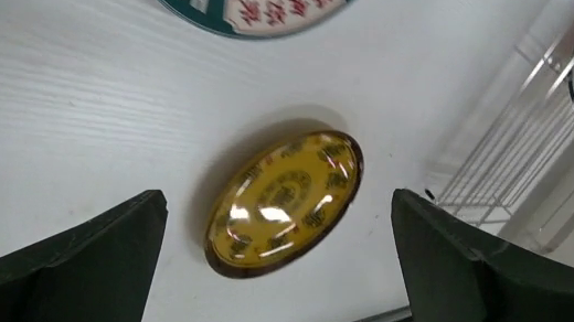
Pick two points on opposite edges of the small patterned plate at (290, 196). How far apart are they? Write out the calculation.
Physical size ≈ 14.7 cm
Edge pixels: (213, 268), (353, 140)
Size in the image = √((353 - 213)² + (268 - 140)²) = 190 px
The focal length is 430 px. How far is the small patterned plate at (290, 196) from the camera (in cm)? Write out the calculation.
Depth = focal length · physical size / size in the image = 430 · 14.7 / 190 = 33.3 cm
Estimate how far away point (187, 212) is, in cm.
30.3
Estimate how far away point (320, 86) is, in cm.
30.7
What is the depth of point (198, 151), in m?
0.28
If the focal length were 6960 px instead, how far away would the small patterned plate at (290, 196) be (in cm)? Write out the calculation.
Depth = focal length · physical size / size in the image = 6960 · 14.7 / 190 = 538.5 cm
